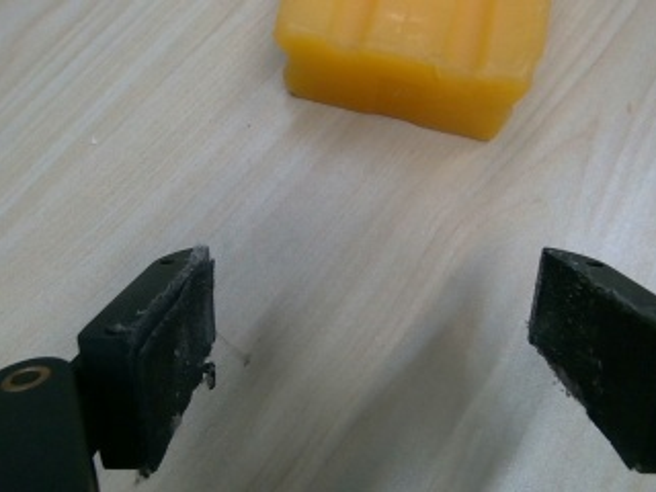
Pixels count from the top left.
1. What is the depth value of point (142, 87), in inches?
Along the camera's viewing axis, point (142, 87) is 5.9 in out.
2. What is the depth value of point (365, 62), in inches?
Along the camera's viewing axis, point (365, 62) is 4.6 in out.
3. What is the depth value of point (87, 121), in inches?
Along the camera's viewing axis, point (87, 121) is 5.7 in out.
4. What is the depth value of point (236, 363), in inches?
Along the camera's viewing axis, point (236, 363) is 4.9 in out.
